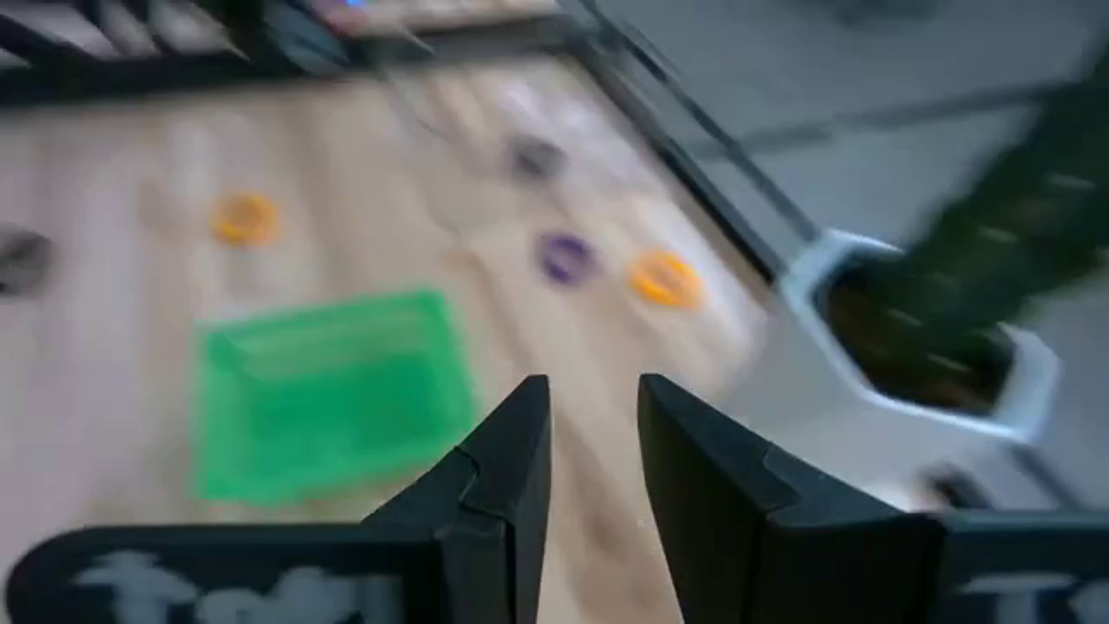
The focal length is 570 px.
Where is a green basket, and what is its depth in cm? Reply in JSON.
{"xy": [337, 397], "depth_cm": 38.9}
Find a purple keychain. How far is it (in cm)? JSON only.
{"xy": [567, 260], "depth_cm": 49.6}
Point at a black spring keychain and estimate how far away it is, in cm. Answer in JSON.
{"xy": [32, 252], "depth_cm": 43.0}
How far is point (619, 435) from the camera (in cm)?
40.1
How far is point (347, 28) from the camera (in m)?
0.655
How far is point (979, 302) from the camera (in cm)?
25.7
